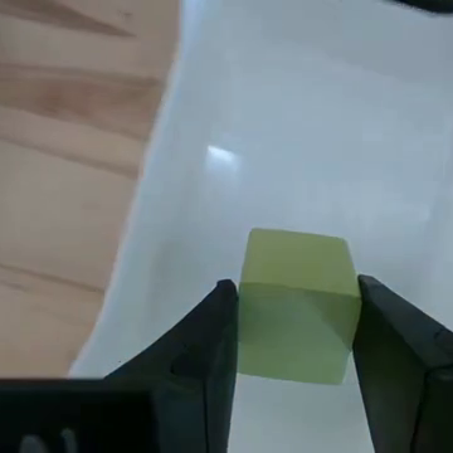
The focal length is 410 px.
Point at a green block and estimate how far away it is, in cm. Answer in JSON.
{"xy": [298, 288], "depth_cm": 9.2}
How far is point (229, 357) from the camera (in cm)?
9.0
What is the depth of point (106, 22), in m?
0.206
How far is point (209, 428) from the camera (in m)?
0.070
